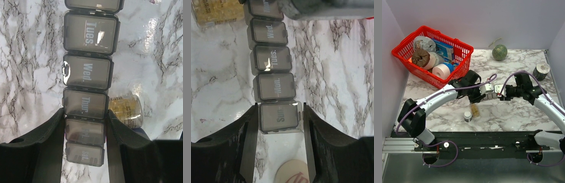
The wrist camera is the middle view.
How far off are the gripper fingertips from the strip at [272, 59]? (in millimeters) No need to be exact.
52

